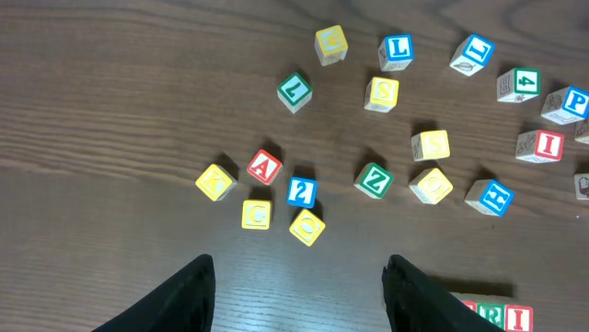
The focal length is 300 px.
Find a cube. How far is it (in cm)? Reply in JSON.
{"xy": [264, 166], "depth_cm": 32.9}
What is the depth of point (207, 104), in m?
0.366
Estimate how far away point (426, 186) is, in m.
0.327
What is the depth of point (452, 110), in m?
0.365
